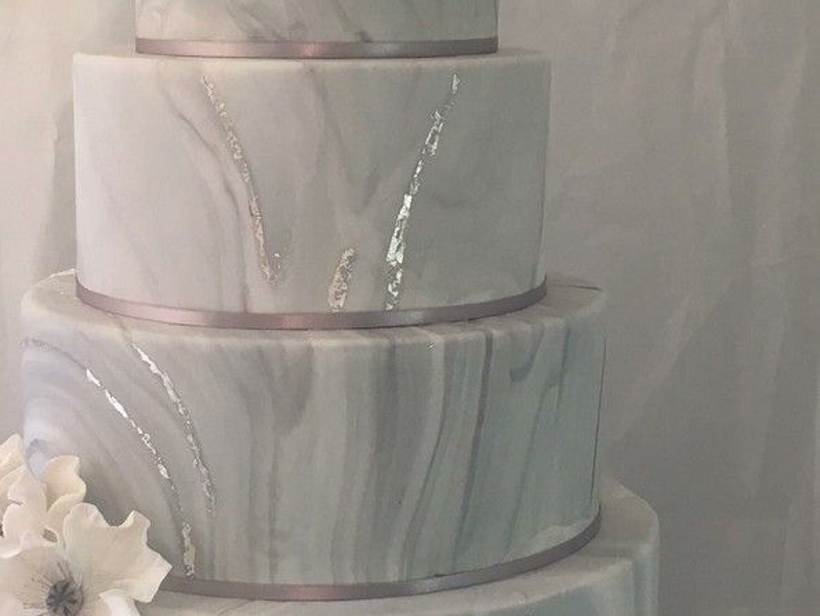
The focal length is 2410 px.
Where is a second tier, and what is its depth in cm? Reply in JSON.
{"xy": [325, 439], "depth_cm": 105.8}
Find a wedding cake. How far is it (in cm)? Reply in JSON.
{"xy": [312, 341], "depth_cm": 105.1}
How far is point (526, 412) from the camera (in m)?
1.094
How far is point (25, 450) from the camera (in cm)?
115.1
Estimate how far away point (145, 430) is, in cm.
107.7
